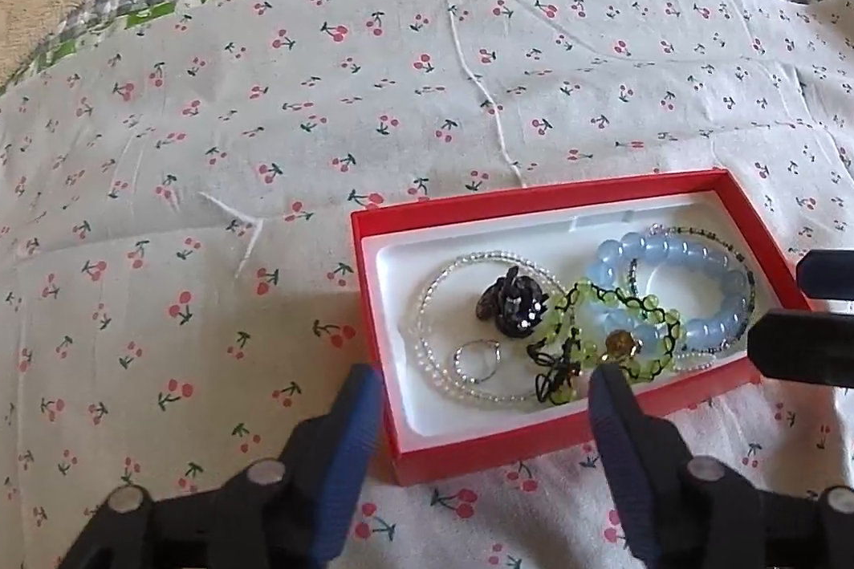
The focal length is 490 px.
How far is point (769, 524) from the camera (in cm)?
6.2
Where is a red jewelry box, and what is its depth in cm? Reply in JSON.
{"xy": [416, 454], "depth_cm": 13.5}
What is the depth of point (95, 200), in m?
0.207
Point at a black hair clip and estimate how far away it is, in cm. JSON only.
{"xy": [514, 302], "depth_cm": 17.2}
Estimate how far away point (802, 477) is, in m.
0.187
